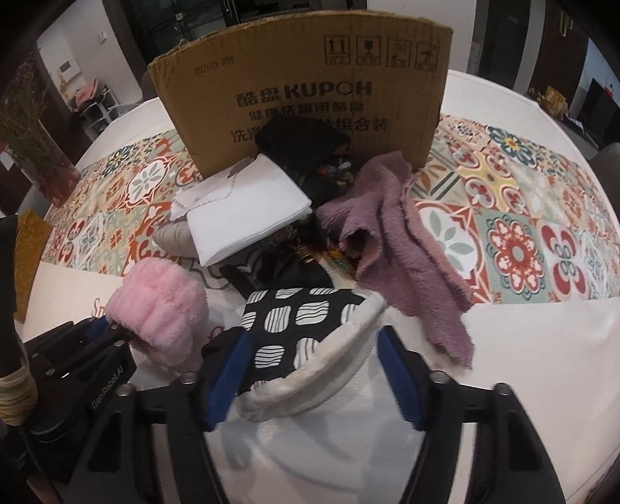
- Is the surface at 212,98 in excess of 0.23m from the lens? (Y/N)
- N
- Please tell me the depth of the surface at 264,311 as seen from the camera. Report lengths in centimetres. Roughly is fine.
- Relative to the camera, the surface at 264,311 sits at a depth of 15cm.
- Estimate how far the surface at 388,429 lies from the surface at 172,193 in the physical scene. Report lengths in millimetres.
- The surface at 388,429 lies at a distance from the surface at 172,193 of about 323mm.
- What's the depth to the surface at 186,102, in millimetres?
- The distance between the lens and the surface at 186,102 is 140mm.
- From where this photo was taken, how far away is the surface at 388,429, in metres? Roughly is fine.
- From the lens, the surface at 388,429 is about 0.13m away.
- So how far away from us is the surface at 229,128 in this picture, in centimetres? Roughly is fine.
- The camera sees the surface at 229,128 at a depth of 17cm.
